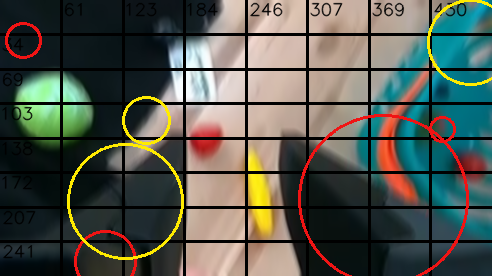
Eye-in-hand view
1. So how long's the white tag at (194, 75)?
53 millimetres.
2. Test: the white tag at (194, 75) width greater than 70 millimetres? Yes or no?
No.
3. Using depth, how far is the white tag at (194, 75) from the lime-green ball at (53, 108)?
123 millimetres.
